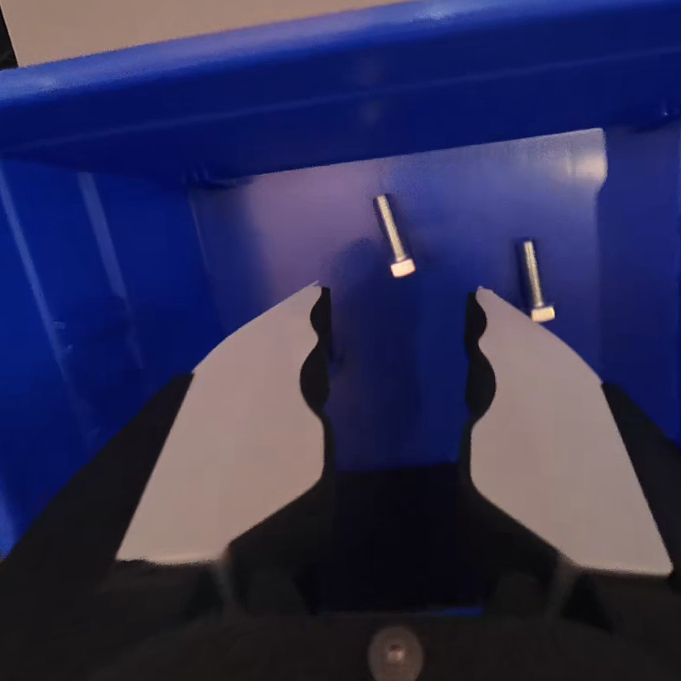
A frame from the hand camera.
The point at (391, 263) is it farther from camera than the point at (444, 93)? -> Yes
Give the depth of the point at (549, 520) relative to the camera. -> 65 mm
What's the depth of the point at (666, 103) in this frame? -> 132 mm
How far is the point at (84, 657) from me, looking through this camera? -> 57 mm
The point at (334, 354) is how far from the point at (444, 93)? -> 116 mm
